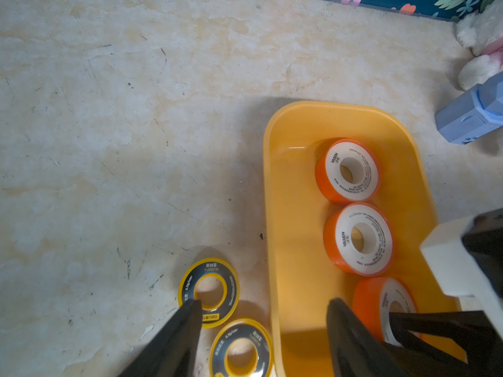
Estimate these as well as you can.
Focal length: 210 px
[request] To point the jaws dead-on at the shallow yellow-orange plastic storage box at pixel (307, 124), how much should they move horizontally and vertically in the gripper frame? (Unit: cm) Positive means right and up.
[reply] +4.2, +4.3
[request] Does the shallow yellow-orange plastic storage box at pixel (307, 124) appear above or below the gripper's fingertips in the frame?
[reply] above
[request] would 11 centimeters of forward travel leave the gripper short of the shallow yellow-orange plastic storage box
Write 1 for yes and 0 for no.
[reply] 1
